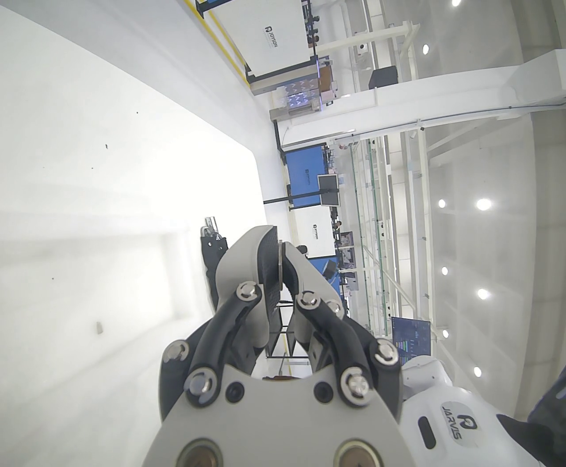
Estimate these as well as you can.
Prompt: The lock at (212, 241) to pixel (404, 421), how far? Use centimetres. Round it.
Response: 58

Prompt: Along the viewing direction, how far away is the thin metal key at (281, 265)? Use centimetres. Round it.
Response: 12

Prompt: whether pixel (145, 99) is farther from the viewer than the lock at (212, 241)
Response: nope

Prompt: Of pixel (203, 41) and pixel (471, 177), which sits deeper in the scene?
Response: pixel (471, 177)

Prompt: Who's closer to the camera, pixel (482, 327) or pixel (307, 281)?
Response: pixel (307, 281)

